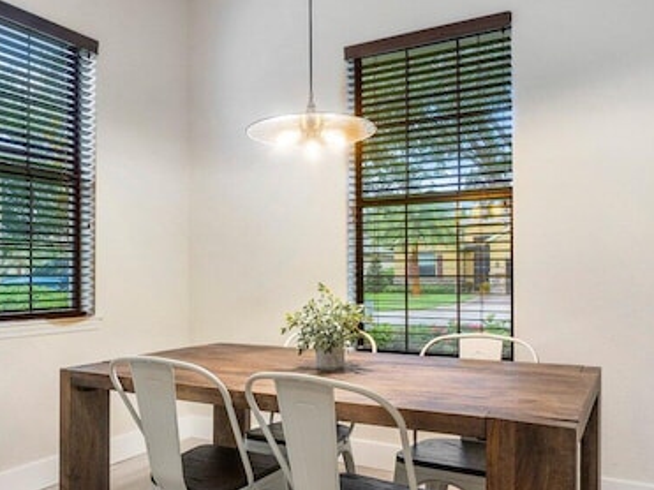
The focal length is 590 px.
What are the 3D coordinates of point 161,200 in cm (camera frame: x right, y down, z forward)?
(-112, -30, 397)

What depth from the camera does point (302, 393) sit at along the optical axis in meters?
1.47

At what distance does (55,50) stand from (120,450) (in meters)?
2.40

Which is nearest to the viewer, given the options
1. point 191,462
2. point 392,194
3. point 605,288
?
point 191,462

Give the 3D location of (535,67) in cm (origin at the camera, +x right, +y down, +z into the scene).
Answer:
(106, -90, 318)

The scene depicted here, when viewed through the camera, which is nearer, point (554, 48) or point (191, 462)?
point (191, 462)

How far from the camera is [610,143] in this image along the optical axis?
299 cm

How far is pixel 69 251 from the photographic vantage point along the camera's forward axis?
336 centimetres

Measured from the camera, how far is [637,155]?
9.63 feet

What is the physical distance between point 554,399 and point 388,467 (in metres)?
1.95

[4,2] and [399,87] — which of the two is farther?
[399,87]

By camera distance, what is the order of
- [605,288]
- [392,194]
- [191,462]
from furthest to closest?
[392,194], [605,288], [191,462]

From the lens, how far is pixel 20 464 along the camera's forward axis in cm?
295

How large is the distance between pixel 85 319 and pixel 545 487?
2.79 metres

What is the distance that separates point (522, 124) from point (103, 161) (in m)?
2.39

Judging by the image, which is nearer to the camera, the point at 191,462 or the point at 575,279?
the point at 191,462

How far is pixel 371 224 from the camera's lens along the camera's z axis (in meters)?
3.61

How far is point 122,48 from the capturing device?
3.72m

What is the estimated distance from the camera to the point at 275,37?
3940 mm

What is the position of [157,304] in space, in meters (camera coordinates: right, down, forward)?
(-1.14, 0.40, 3.91)

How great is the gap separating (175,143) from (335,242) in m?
1.38

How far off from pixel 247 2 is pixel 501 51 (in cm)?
176

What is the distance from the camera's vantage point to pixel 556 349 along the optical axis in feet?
10.0
